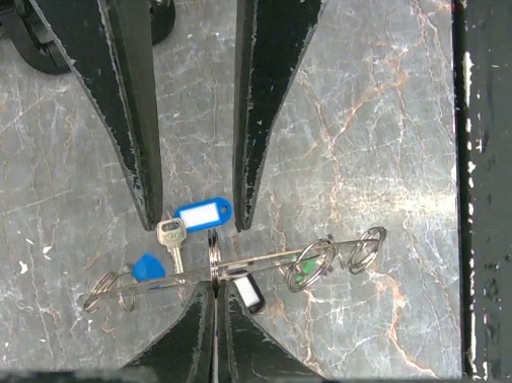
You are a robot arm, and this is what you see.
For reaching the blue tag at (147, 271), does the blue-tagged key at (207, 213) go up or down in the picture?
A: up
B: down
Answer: B
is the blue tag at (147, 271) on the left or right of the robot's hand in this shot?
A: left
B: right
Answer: A
